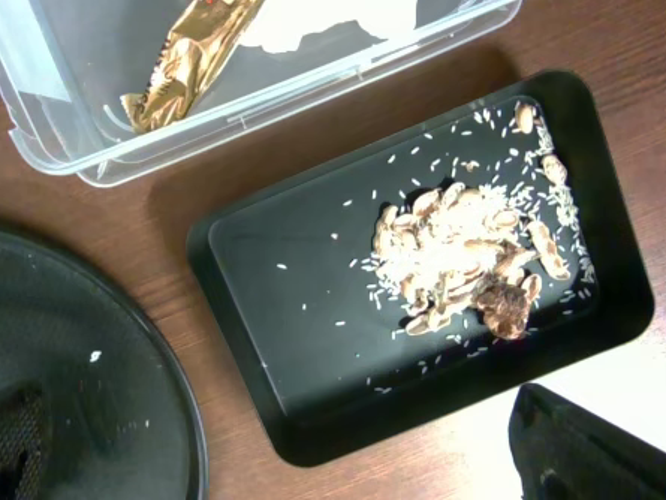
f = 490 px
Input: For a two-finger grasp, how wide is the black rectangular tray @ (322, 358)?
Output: 189 mm.
